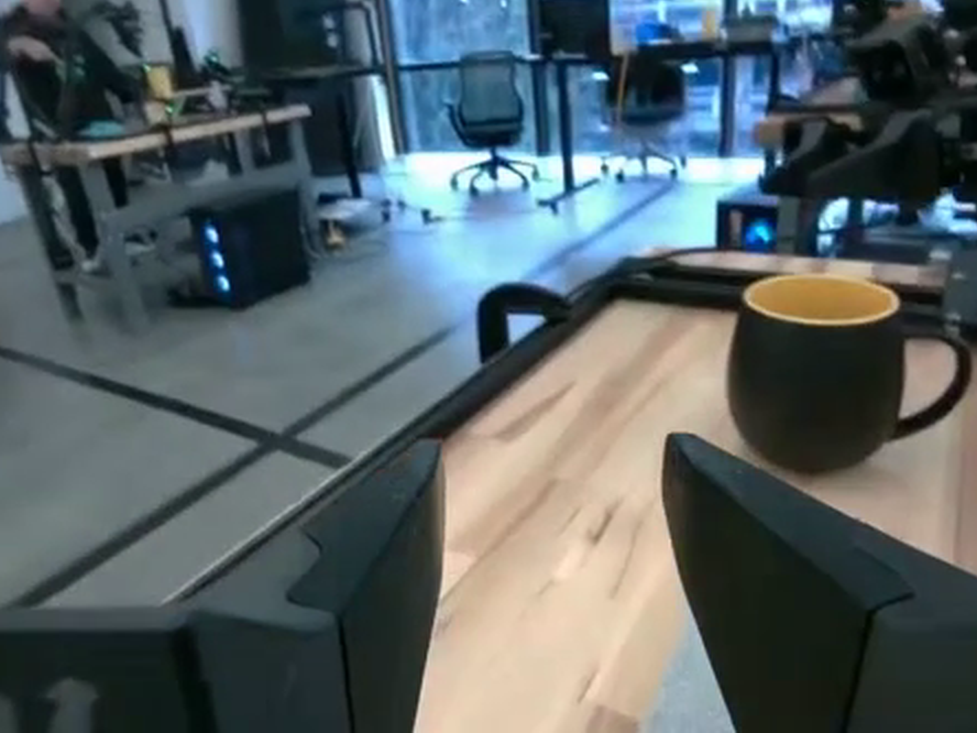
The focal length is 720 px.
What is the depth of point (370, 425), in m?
2.043
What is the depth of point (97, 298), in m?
3.252
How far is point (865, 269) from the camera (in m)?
0.745
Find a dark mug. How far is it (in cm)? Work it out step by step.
Position in the image: (821, 333)
Opposite edges: (729, 374), (971, 374)
Apparent size = 971 - 729 = 242 px
Real size ~ 14.5 cm
Distance = focal length * real size / apparent size = 720 * 14.5 / 242 = 43.1 cm
